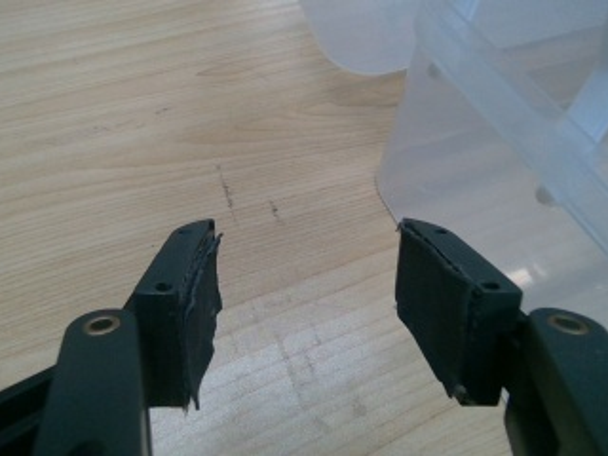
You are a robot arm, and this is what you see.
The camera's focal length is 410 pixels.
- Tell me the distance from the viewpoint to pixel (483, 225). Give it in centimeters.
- 16.2cm
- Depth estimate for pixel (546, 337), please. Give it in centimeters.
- 6.7cm
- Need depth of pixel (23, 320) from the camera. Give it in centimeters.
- 17.4cm
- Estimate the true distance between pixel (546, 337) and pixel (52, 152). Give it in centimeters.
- 24.7cm
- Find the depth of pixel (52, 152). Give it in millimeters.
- 223mm
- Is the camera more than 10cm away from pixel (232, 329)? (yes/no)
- Yes
